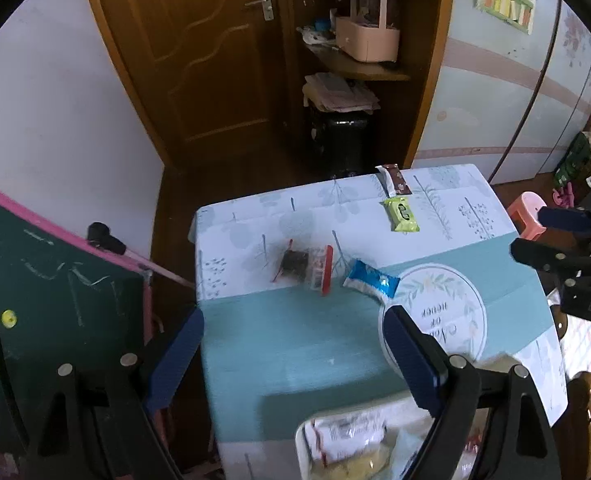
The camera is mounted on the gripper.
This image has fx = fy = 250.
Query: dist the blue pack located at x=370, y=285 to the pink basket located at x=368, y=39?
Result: 80.5 centimeters
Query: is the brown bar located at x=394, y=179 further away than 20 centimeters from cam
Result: yes
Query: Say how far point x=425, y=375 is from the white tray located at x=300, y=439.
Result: 22.4 centimeters
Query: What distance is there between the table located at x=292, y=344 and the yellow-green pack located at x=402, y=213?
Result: 28.4 centimeters
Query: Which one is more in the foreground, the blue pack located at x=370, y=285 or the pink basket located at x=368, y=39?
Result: the blue pack
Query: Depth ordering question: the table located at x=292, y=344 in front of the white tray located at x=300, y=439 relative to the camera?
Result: no
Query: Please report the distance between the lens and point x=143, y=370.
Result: 6.3 centimeters
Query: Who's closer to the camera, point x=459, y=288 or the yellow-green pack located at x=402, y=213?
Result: point x=459, y=288
